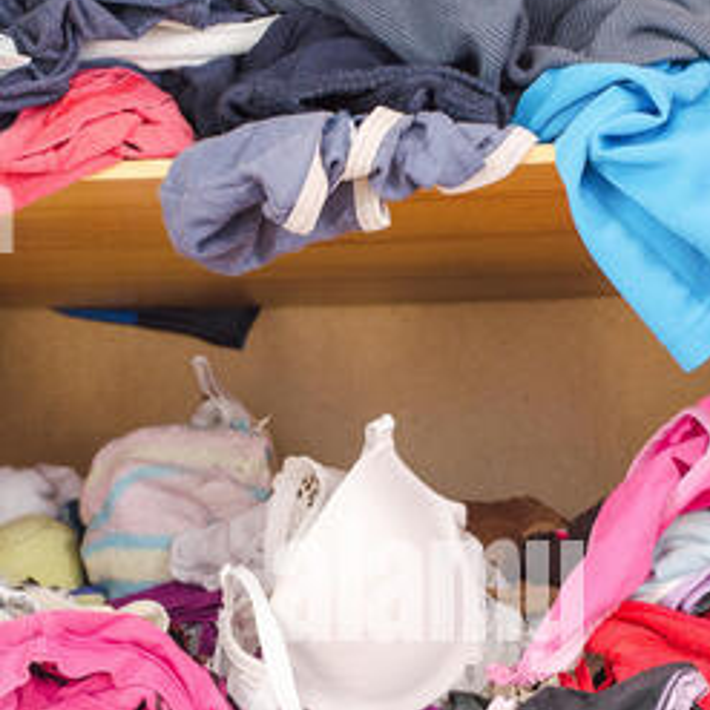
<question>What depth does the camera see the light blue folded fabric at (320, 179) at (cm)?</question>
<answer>Depth: 106.0 centimetres.</answer>
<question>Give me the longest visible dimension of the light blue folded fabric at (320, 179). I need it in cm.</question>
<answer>Estimated 20.6 centimetres.</answer>
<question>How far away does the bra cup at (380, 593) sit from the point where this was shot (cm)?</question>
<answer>122.1 centimetres or so.</answer>
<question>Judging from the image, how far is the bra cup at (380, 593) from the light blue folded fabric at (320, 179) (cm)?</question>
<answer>roughly 27.7 centimetres</answer>
